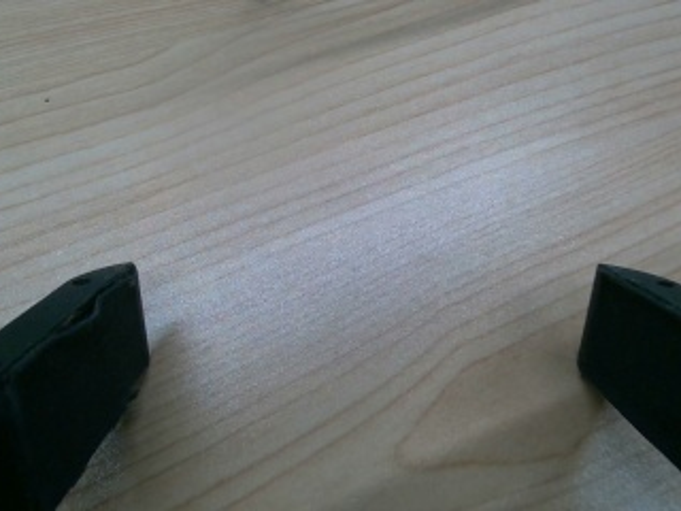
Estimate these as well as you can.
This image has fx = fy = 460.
The surface at <45, 90> is at a depth of 5.1 inches.
For the surface at <30, 109> versus the surface at <675, 409>, closer to the camera is the surface at <675, 409>.
The estimated depth of the surface at <233, 490> from the camera is 3.4 inches.
The surface at <218, 271> is at a depth of 4.2 inches.
Seen from the camera, the surface at <120, 173> lies at a depth of 4.6 inches.
